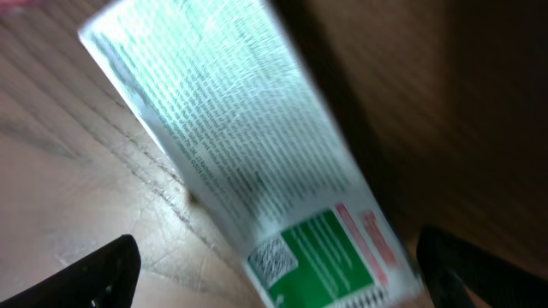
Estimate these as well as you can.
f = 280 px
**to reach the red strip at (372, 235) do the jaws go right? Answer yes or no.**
yes

